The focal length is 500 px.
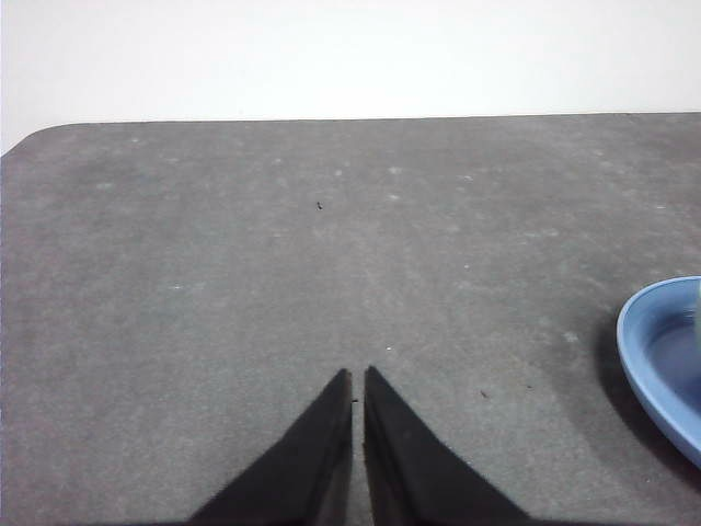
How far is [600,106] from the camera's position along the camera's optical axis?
2.523 ft

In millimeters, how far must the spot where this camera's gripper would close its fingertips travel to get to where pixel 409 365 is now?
180

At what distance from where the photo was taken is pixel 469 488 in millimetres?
73

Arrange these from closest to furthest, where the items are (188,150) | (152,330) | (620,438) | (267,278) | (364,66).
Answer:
(620,438) < (152,330) < (267,278) < (188,150) < (364,66)

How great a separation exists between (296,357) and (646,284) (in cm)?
27.1

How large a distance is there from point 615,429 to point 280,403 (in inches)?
6.99

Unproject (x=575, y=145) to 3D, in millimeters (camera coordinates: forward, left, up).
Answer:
(645, -280, 153)

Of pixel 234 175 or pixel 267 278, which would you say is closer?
pixel 267 278

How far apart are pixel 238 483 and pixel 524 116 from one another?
0.77m

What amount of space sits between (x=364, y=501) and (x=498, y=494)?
0.17 meters

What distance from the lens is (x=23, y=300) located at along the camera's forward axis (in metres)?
0.34

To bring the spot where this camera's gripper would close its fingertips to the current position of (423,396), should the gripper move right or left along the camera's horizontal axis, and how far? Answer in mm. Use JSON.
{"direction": "right", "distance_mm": 35}

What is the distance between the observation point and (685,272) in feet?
1.30

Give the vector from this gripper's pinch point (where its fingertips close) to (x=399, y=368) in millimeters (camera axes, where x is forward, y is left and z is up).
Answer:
(173, -23, -33)

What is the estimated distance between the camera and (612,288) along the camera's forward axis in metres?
0.37

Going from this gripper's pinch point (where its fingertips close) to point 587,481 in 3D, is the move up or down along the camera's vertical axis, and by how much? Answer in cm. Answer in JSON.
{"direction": "down", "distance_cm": 7.4}

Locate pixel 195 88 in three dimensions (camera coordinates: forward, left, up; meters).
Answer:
(0.664, 0.217, 0.233)

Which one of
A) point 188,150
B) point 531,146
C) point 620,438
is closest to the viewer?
point 620,438

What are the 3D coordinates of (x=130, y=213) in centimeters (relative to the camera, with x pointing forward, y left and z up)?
(45.4, 20.7, 4.6)

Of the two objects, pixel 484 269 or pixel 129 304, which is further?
pixel 484 269

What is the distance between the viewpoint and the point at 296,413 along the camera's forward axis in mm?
266

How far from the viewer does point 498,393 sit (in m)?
0.28

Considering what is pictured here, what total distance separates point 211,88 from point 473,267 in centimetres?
46.3

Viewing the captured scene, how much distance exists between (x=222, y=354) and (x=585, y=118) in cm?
66.6

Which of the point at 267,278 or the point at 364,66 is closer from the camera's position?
the point at 267,278

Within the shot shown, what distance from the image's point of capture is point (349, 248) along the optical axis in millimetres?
413

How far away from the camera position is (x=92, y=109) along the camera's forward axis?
2.163ft
